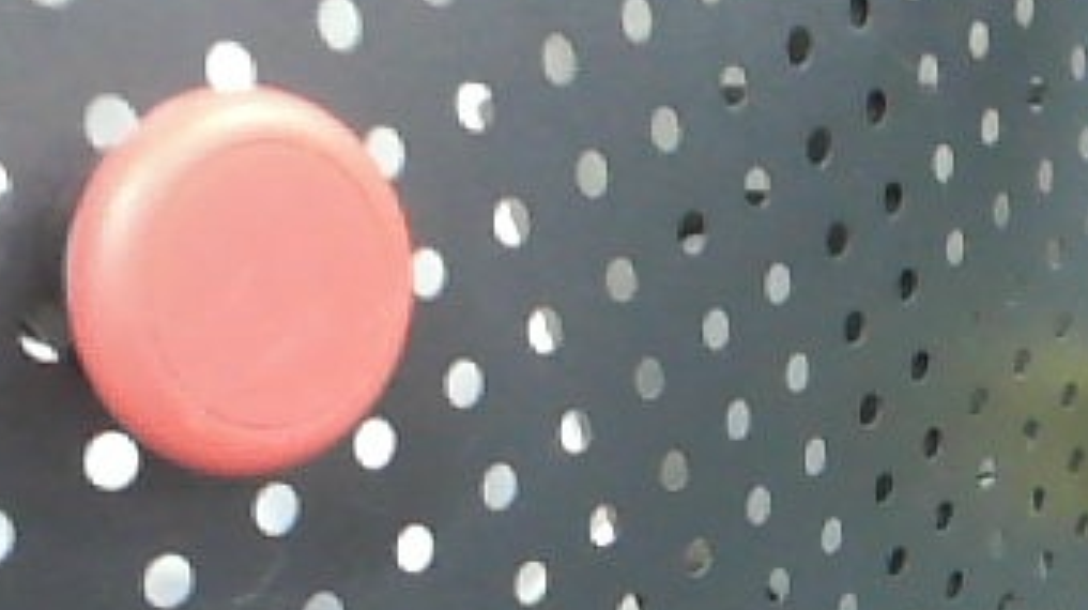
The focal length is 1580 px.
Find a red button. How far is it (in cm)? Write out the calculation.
Location: (242, 232)
Edge pixels: (239, 94), (239, 473)
Span in pixels = 473 - 94 = 379 px
Actual span ≈ 3.9 cm
Distance = focal length * actual span / span in pixels = 1580 * 3.9 / 379 = 16.3 cm
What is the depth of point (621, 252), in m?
0.23
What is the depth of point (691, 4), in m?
0.23
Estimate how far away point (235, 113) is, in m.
0.16
